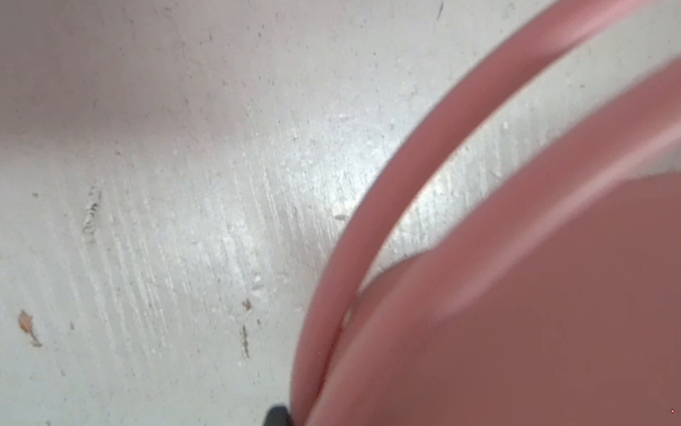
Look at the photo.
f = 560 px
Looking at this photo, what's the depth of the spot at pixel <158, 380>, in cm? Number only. 16.3
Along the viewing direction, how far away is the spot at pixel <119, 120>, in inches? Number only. 5.0
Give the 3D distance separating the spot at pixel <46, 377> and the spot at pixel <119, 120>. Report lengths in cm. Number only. 7.2
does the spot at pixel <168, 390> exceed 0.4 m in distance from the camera No
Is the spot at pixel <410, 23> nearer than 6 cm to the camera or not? No
